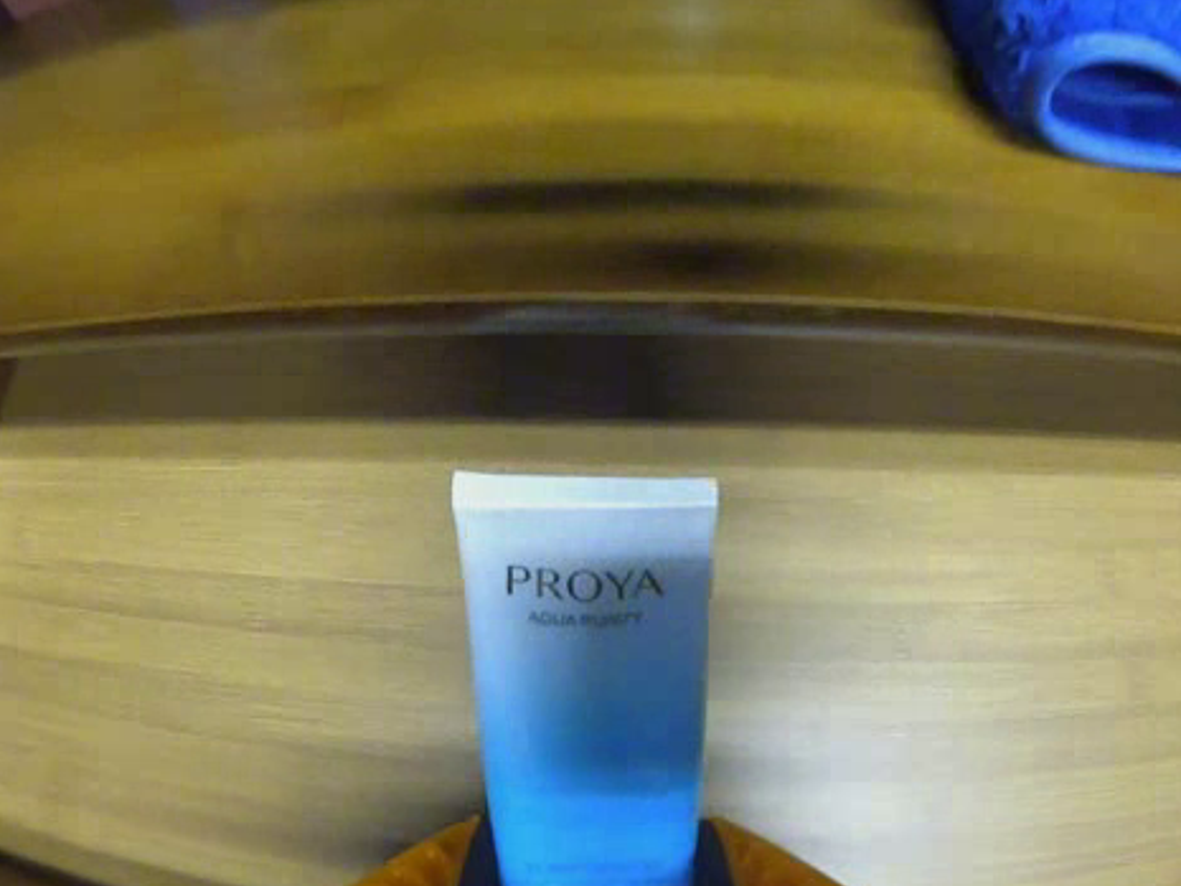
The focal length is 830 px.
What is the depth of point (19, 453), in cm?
25.2
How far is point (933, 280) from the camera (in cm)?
12.9
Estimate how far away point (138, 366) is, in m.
0.26
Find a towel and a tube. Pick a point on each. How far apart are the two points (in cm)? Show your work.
Towel: pixel (1134, 67), depth ~ 11.0 cm
Tube: pixel (580, 544), depth ~ 11.1 cm
Gap across the image ~ 14.3 cm
Depth gap = 11.1 - 11.0 = 0.1 cm
Distance = sqrt(gap across the image**2 + depth gap**2) = sqrt(14.3**2 + 0.1**2) = 14.3 cm
